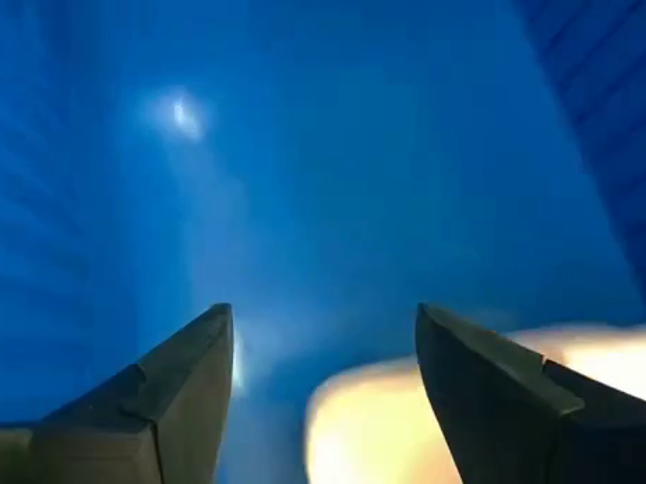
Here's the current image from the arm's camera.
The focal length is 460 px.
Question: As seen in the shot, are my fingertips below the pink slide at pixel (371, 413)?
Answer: no

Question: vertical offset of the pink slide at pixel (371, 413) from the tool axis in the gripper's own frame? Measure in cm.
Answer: 11.2 cm down

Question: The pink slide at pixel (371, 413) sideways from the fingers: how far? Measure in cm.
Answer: 3.1 cm to the right

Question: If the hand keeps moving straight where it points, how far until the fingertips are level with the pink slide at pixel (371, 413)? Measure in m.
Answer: 0.097 m

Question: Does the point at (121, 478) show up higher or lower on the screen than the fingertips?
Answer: lower

